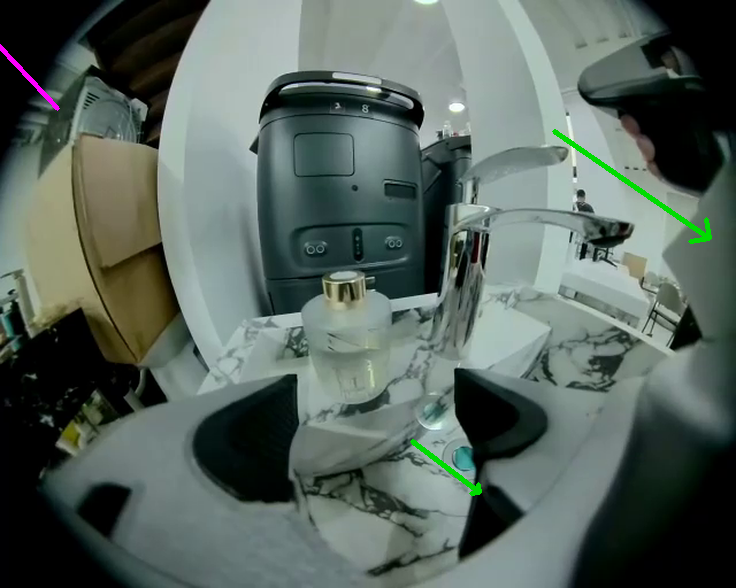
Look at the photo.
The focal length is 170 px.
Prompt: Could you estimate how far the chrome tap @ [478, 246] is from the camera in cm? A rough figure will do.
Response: roughly 13cm

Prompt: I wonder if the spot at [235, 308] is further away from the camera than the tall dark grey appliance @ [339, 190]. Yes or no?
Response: yes

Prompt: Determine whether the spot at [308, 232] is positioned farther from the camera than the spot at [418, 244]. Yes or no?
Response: no

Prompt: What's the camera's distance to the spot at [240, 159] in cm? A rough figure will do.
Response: roughly 50cm

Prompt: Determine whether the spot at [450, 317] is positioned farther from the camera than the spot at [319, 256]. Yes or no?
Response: no

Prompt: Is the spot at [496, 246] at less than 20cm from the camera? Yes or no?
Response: no

